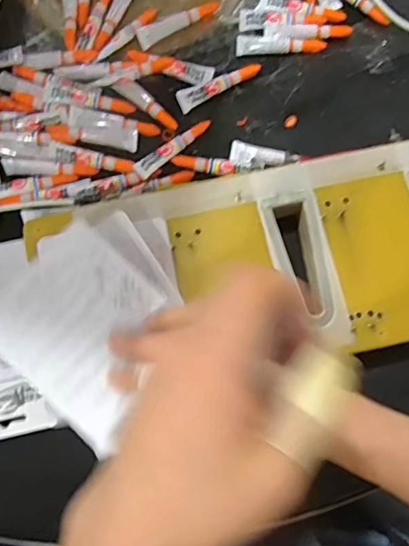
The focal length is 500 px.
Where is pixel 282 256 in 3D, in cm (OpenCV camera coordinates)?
(6.5, -1.4, 41.8)

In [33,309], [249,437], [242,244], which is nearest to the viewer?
[249,437]

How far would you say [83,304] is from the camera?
369mm

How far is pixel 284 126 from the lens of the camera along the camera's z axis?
0.484 m

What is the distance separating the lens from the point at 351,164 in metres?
0.437

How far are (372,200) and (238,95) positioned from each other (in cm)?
16.9

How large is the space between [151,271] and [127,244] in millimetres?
28

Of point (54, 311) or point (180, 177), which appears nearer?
point (54, 311)

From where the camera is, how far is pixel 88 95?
0.481m

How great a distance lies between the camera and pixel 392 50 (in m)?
0.496

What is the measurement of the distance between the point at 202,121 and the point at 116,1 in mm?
154

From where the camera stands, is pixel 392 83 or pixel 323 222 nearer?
pixel 323 222

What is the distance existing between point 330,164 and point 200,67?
164mm

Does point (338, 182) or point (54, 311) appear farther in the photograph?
point (338, 182)

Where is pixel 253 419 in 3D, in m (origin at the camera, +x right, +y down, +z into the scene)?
(0.018, 0.054, 0.186)

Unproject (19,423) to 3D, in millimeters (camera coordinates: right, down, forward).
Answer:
(-155, 126, 422)

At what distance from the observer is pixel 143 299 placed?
1.236 ft

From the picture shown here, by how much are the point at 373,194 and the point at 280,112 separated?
0.128 meters

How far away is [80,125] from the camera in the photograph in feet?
1.562

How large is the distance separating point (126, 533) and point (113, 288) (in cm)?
20.9

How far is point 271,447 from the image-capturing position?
0.185 metres

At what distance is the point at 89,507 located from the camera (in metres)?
0.199

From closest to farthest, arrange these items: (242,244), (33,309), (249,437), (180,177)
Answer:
(249,437) < (33,309) < (242,244) < (180,177)
